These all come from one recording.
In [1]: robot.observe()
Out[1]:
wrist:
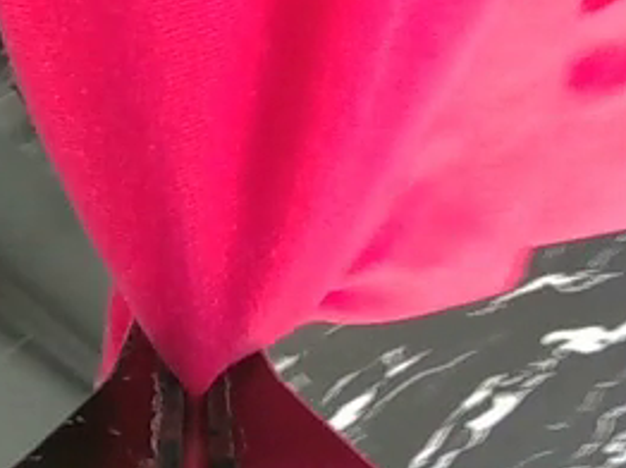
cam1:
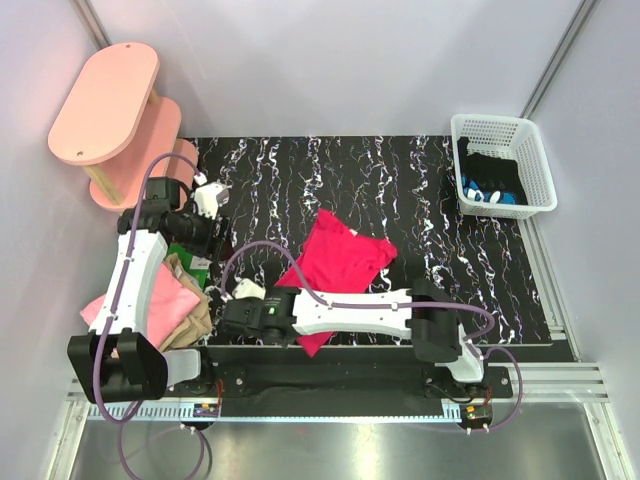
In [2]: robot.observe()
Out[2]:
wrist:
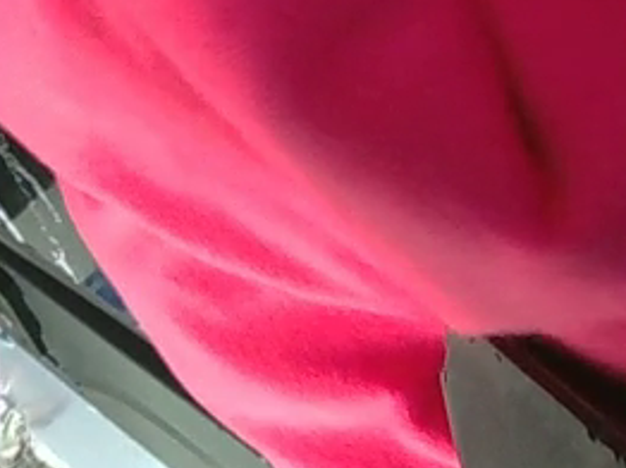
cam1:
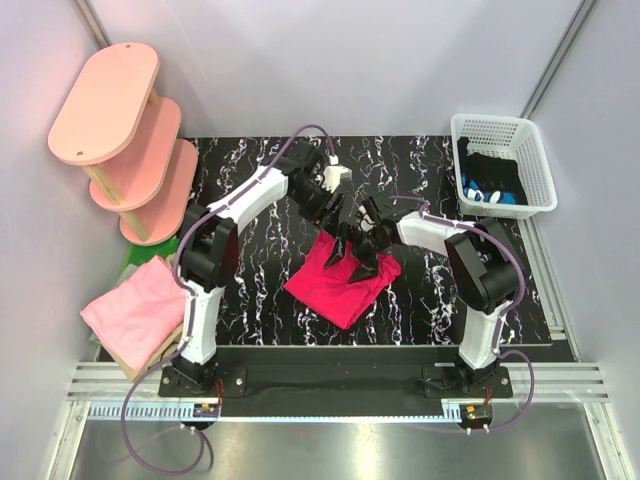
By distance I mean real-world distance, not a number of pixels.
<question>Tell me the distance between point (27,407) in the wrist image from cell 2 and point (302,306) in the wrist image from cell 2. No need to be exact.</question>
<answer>25in</answer>
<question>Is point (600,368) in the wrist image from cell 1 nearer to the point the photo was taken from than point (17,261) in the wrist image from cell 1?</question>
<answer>Nope</answer>
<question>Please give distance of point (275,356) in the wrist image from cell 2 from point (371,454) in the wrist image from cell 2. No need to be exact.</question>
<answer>1in</answer>
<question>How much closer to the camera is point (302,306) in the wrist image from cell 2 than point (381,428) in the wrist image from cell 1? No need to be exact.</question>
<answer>7in</answer>
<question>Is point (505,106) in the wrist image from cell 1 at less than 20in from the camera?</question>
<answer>Yep</answer>
